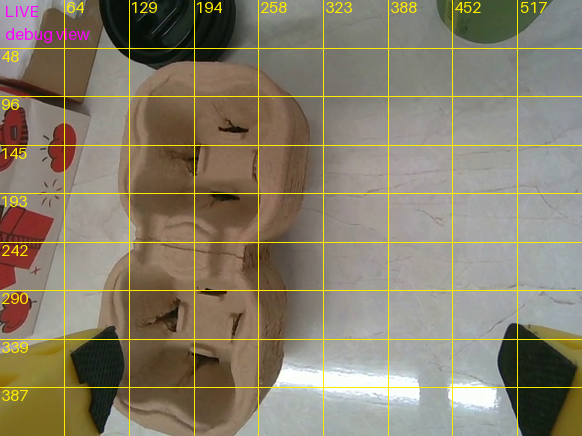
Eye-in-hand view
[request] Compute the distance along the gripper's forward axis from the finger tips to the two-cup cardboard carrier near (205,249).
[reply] 11 cm
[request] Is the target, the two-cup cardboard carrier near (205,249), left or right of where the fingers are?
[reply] left
